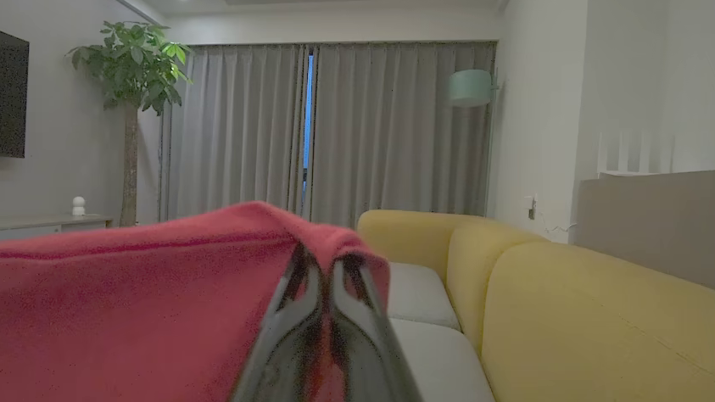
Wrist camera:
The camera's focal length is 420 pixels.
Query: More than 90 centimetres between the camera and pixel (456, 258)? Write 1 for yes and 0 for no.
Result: 1
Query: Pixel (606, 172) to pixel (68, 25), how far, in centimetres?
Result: Approximately 331.2 centimetres.
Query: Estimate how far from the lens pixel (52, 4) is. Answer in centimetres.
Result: Approximately 261.1 centimetres.
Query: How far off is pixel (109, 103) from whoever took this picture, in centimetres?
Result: Approximately 302.2 centimetres.
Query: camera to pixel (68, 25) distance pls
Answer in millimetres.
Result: Approximately 2743 millimetres.
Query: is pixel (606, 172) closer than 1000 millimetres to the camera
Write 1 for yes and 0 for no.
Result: 0
